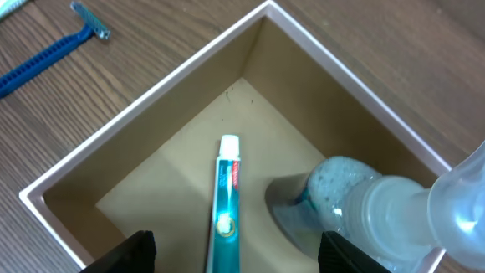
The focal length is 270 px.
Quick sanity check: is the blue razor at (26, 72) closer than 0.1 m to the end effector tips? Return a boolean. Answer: false
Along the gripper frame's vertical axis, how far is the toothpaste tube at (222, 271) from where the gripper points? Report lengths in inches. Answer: 4 in down
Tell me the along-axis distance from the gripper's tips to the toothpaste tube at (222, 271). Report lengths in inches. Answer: 3 in
